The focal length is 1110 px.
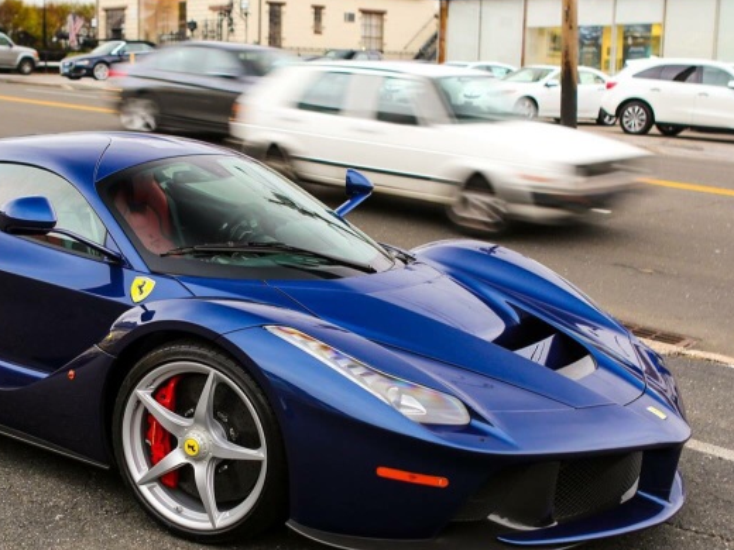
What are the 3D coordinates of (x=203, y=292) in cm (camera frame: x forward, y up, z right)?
(362, -6, -54)

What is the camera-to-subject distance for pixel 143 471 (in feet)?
11.8

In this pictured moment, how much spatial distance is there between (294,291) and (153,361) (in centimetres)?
54

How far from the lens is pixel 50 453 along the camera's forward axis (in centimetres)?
412

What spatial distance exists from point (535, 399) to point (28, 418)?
5.74 ft

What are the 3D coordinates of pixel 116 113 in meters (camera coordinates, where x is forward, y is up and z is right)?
(15.78, 2.35, -3.63)

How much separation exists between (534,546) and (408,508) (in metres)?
0.39

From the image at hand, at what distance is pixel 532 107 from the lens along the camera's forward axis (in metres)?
24.0

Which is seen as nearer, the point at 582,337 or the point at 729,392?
the point at 582,337

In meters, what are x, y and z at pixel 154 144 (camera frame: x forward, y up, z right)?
(4.47, 0.54, -0.87)

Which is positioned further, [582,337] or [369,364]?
[582,337]

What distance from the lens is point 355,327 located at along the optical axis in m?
3.54

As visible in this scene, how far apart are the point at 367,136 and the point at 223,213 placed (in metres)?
6.37

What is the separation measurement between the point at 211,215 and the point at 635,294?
4.49m

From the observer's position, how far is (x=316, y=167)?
10.8 metres

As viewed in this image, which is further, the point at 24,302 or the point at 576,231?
the point at 576,231

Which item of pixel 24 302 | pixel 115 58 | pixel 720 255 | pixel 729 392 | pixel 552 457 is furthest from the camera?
pixel 115 58

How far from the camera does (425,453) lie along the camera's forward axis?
313 cm

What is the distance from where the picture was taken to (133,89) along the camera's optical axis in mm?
15004

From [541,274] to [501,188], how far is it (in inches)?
190

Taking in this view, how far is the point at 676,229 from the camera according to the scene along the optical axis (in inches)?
410

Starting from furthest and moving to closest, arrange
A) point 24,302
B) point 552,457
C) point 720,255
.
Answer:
point 720,255, point 24,302, point 552,457

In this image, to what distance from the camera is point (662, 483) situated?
365 centimetres
